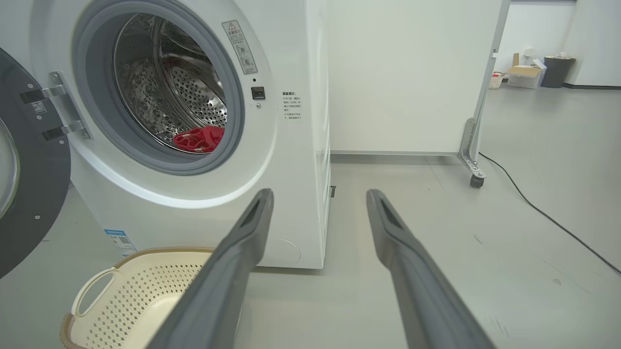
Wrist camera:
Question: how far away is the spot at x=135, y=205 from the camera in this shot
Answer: Roughly 54.0 centimeters from the viewpoint.

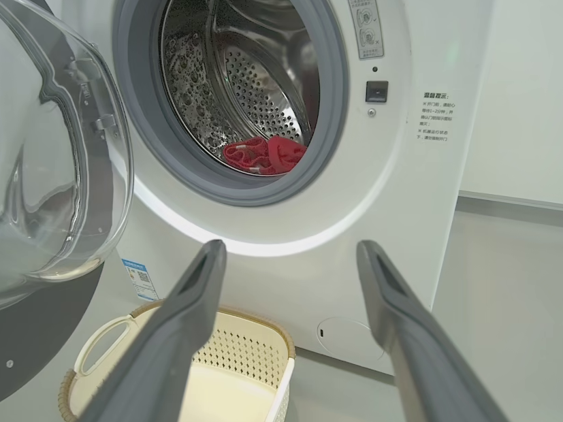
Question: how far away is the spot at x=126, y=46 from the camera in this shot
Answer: Roughly 44.4 centimeters from the viewpoint.

